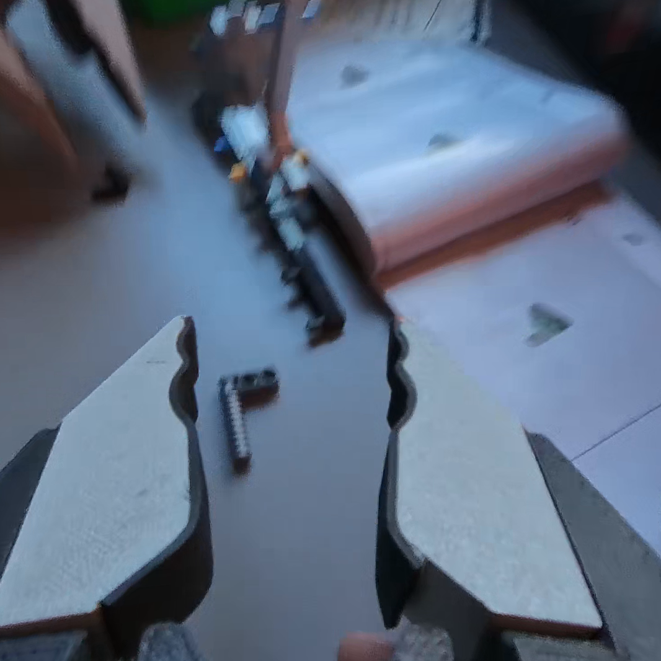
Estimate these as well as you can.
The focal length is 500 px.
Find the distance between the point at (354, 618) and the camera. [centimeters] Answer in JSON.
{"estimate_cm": 15.3}

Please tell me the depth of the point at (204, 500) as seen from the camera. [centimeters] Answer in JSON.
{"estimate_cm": 7.6}

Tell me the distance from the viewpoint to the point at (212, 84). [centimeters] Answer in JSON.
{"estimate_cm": 25.0}

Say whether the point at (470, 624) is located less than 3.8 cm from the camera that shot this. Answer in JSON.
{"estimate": false}

